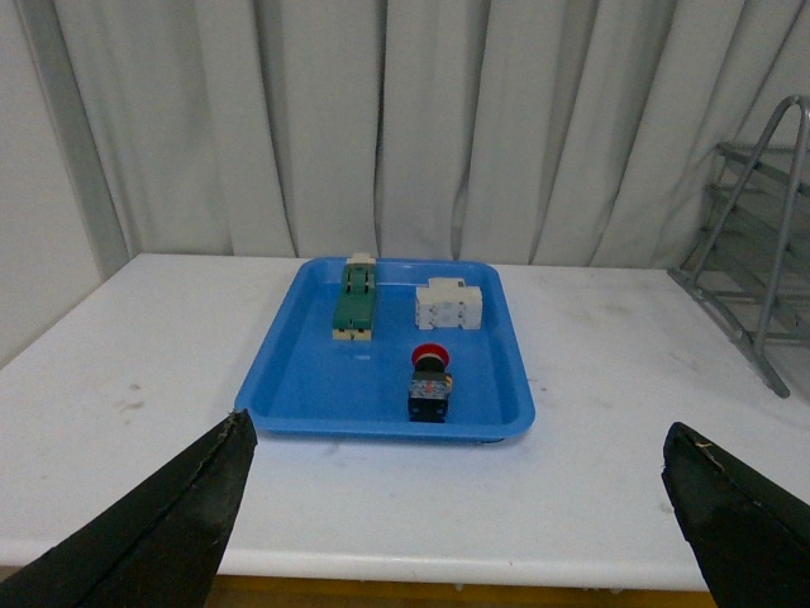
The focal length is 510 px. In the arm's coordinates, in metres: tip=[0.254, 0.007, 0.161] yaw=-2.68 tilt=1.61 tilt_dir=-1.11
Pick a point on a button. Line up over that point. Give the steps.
Button: pixel (430, 381)
Spot straight below the gripper: below the image
Gap right in the image ≈ 0.020 m
Gap up in the image ≈ 0.301 m
Image right, in the arm's axes = (cos(yaw), sin(yaw)) = (cos(-2.68), sin(-2.68)) = (-0.895, -0.445)
Image up, in the arm's axes = (-sin(yaw), cos(yaw)) = (0.445, -0.895)
Move = gap right · image right + gap up · image up = 0.020 · (-0.895, -0.445) + 0.301 · (0.445, -0.895) = (0.116, -0.278) m
Target = tip + move = (0.254, 0.007) + (0.116, -0.278) = (0.370, -0.271) m
Length of the move = √(0.116² + (-0.278)²) = 0.301 m
Lined up to begin with (within 0.02 m)? 0.301 ≥ 0.02, so no
